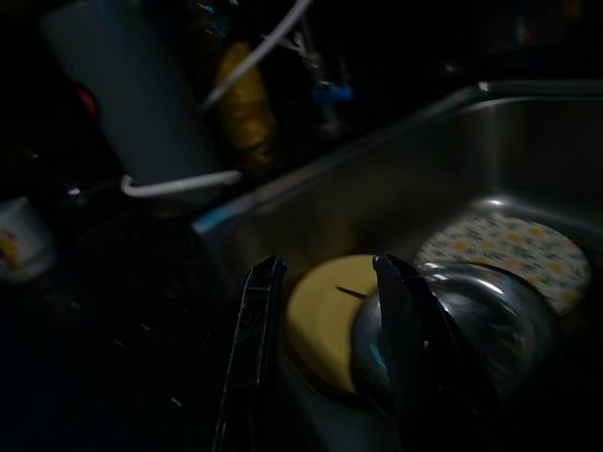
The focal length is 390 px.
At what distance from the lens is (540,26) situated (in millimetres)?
606

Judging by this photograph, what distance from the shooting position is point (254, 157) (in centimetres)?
52.1

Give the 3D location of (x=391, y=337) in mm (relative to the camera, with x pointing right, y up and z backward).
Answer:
(21, -27, -92)

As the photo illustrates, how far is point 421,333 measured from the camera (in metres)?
0.076

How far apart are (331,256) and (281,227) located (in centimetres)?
9.3

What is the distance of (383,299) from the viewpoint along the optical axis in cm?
10.3

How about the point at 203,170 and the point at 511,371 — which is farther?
the point at 203,170

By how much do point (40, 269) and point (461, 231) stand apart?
0.512m

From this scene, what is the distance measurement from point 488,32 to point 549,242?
15.05 inches

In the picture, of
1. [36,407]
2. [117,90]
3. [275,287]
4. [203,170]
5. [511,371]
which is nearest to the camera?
[275,287]

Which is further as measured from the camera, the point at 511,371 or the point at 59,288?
the point at 59,288

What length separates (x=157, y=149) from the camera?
1.330 feet

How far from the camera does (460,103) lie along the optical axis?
1.869 feet

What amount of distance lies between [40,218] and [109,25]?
0.229m

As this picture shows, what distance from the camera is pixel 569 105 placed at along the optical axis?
1.587 feet

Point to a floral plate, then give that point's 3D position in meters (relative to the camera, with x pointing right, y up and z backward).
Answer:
[508, 252], at (0.248, -0.034, -0.467)

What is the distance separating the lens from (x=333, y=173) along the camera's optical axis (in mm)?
506

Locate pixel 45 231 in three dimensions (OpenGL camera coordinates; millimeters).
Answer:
(-291, -7, -428)
